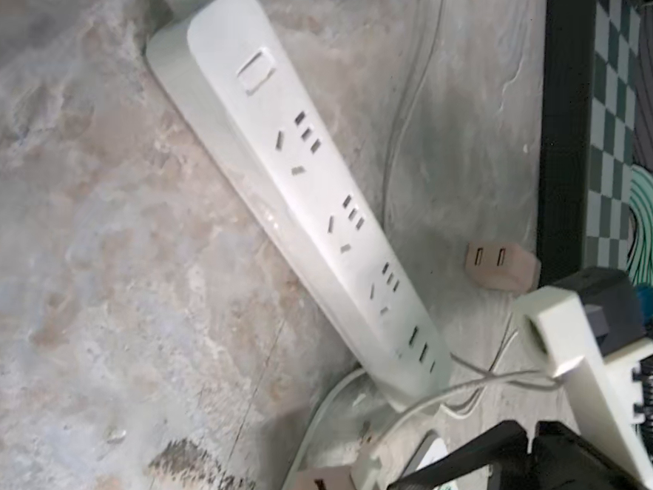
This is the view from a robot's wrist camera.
Along the camera's viewing axis, the spot at pixel x=79, y=115 is 0.181 metres out.
The picture puts the spot at pixel x=480, y=326 at a depth of 0.374 metres.
Relative to the camera, the spot at pixel x=271, y=254 sits at a depth of 0.234 metres.
Comparing the spot at pixel x=113, y=300 with the spot at pixel x=623, y=143, the nearer to the camera is the spot at pixel x=113, y=300.
The spot at pixel x=134, y=85 has a depth from the camera of 0.193 metres.
From the lens, the spot at pixel x=594, y=451 is about 0.217 metres away.
The segment joining the spot at pixel x=113, y=300 and the spot at pixel x=623, y=143 has a length of 0.531 metres.
